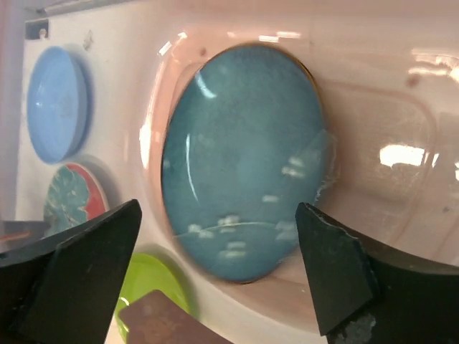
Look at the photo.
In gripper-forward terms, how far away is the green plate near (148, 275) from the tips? Looks like 4.8 centimetres.
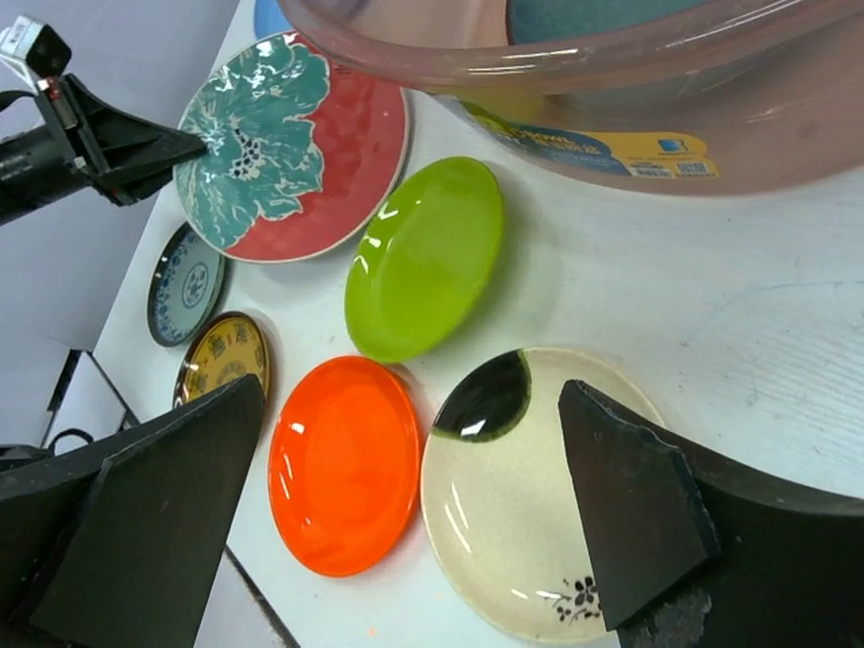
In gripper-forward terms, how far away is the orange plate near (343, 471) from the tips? Looks like 8.1 centimetres.
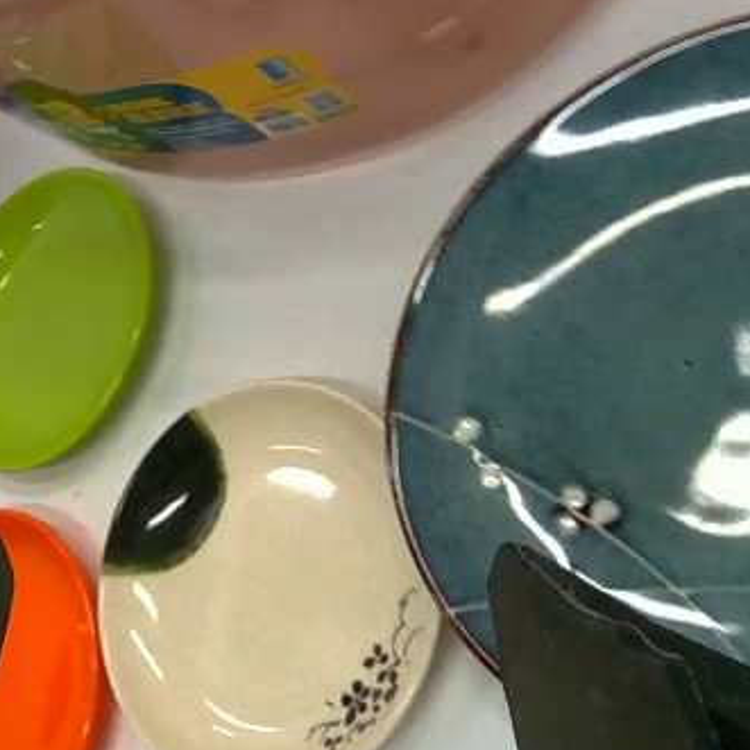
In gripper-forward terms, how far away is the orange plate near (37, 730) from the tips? Looks like 7.0 centimetres.
